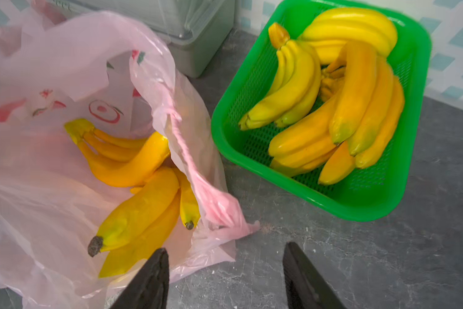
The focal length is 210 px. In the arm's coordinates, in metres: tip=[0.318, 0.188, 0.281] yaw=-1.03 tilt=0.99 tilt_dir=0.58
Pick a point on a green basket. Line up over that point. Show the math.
Green basket: pixel (349, 211)
Spot straight below the gripper: (234, 273)
Offset right in the picture ≈ 0.146 m
Offset up in the picture ≈ 0.063 m
Picture right, in the arm's axes = (cos(yaw), sin(yaw)) = (cos(-1.03), sin(-1.03)) = (0.515, -0.857)
Picture up, in the arm's axes = (-sin(yaw), cos(yaw)) = (0.857, 0.515)
Move = offset right * picture right + offset up * picture up = 0.146 * (0.515, -0.857) + 0.063 * (0.857, 0.515) = (0.129, -0.093) m
Goal = tip + move = (0.318, 0.188) + (0.129, -0.093) = (0.447, 0.095) m
Distance to move = sqrt(0.129^2 + (-0.093)^2) = 0.159 m
Lined up before moving (within 0.02 m)? 0.159 >= 0.02, so no
